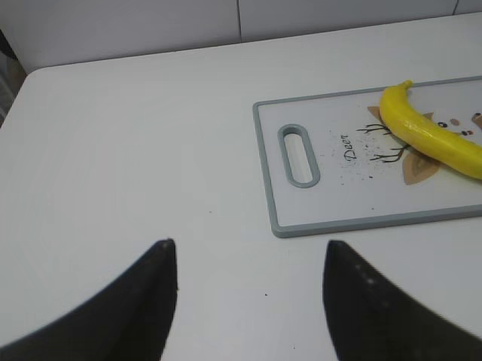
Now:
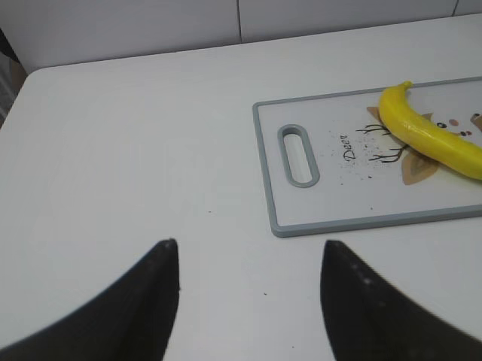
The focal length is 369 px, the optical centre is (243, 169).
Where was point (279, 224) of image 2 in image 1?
[280, 224]
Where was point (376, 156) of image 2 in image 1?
[377, 156]
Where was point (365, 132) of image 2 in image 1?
[366, 132]
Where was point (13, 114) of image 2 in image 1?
[12, 114]
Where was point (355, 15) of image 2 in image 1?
[355, 14]
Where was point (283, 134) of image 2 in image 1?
[283, 134]
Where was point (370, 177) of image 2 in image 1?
[371, 177]
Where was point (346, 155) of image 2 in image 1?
[346, 155]
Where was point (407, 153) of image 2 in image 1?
[408, 152]
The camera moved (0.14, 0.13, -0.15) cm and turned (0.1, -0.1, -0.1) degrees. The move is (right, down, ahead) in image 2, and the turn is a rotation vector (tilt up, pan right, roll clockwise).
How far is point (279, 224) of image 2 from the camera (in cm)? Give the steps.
In image 1: (280, 224)
Lens distortion: small
Without the rotation = (280, 224) rotated by (-0.1, 0.1, 0.1) degrees = (281, 225)
Shift in x = 281 − 279 = 2 px, too small to triangulate
Estimated depth ≈ 39.8 cm
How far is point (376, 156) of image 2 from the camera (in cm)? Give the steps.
In image 1: (377, 156)
Lens distortion: small
Without the rotation = (377, 156) rotated by (-0.1, 0.1, 0.1) degrees = (378, 157)
Shift in x = 378 − 376 = 2 px, too small to triangulate
Estimated depth ≈ 45.6 cm
